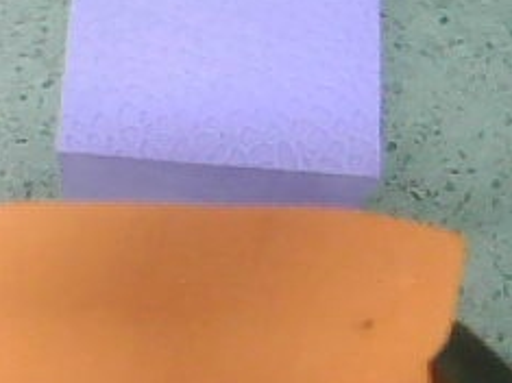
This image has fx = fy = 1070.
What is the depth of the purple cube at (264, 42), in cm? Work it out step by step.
Physical span ≈ 6.0 cm
Endpoints: (69, 37), (380, 46)
Span in pixels = sqrt((380 - 69)^2 + (46 - 37)^2) = 311 px
Distance from the camera = focal length * physical span / span in pixels = 1070 * 6.0 / 311 = 20.6 cm
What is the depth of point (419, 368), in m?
0.106
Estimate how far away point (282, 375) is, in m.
0.102
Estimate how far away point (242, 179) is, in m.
0.200
